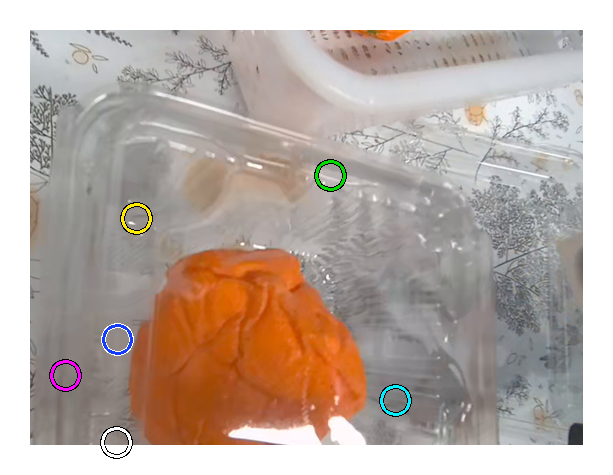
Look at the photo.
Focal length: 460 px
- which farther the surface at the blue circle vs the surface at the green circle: The surface at the green circle
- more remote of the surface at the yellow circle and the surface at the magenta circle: The surface at the yellow circle
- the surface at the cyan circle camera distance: 25.7 centimeters
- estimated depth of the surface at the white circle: 18.8 centimeters
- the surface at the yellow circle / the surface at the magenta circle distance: 7.7 centimeters
